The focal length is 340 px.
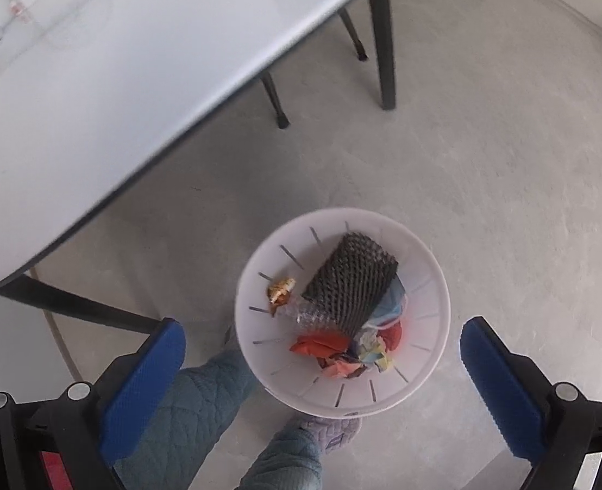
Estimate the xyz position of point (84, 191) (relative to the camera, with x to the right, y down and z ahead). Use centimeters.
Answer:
(-16.7, -3.9, 21.7)

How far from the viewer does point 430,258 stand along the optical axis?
37.0 centimetres

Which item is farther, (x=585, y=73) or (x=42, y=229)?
(x=585, y=73)

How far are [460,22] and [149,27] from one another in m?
1.404

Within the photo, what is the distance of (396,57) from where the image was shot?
1094 mm

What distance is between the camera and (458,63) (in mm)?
1039

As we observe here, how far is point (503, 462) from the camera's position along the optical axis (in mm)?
680

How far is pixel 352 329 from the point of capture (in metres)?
0.449

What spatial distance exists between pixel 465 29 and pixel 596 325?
49.41 inches

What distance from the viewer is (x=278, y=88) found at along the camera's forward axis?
114.3 cm

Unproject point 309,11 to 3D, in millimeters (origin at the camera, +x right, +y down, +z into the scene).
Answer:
(4, -186, 222)

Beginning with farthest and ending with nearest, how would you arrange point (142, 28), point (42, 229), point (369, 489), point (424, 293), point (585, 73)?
1. point (585, 73)
2. point (369, 489)
3. point (424, 293)
4. point (142, 28)
5. point (42, 229)

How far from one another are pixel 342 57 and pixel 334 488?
144.9cm

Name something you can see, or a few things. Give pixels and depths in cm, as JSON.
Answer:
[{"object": "grey floor", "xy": [513, 152], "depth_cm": 90.9}]

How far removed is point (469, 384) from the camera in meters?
0.768

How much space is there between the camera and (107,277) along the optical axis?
3.505 feet

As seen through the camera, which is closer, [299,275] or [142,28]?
[142,28]

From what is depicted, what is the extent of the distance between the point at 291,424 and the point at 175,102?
2.812 ft
